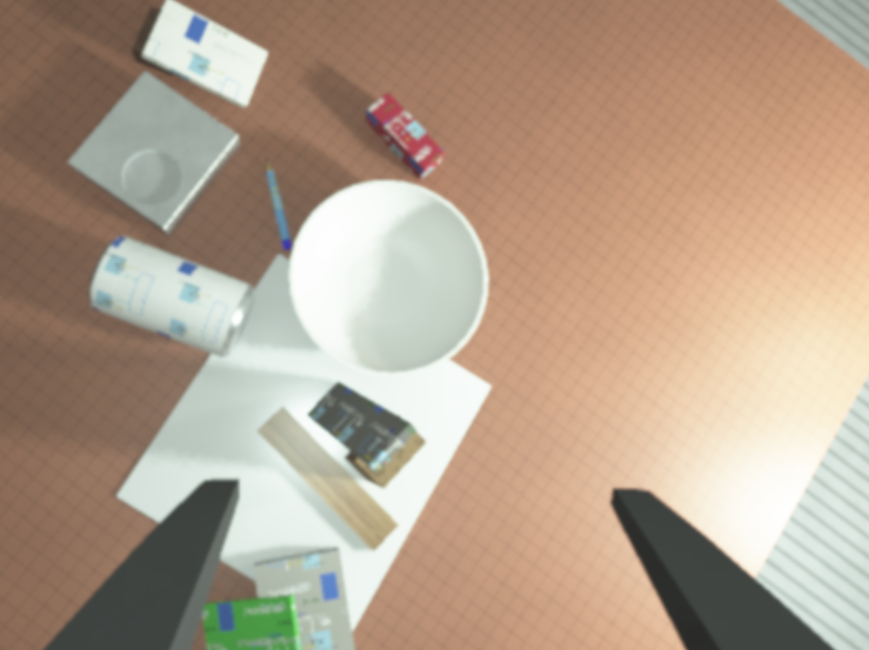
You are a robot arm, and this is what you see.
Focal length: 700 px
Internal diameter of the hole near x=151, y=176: 0.051 m
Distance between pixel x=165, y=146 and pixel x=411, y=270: 0.247 m
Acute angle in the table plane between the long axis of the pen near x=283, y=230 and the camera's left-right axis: 75°
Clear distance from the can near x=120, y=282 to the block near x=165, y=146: 0.022 m
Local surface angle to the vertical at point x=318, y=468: 90°
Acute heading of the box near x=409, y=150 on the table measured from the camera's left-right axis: 46°
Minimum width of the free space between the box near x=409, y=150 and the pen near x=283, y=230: 0.101 m
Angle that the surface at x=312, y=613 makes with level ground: 0°
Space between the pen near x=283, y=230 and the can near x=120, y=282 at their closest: 0.055 m
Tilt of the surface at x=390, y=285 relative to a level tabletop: 0°
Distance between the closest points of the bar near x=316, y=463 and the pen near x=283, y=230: 0.142 m
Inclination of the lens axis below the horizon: 75°
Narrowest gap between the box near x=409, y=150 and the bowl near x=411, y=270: 0.031 m
